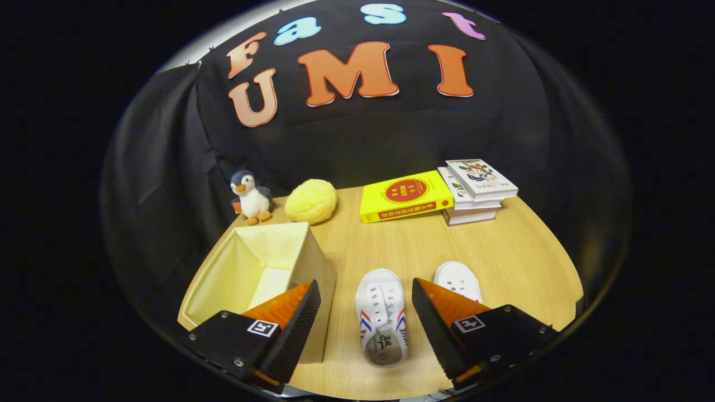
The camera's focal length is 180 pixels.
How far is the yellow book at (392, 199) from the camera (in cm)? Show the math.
Physical size ≈ 25.7 cm
Edge pixels: (361, 206), (448, 187)
Apparent size = √((448 − 361)² + (206 − 187)²) = 89 px
Distance from the camera = focal length × physical size ÷ apparent size = 180 × 25.7 ÷ 89 = 52.0 cm
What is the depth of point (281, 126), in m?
0.660
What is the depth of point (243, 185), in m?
0.539
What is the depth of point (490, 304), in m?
0.221
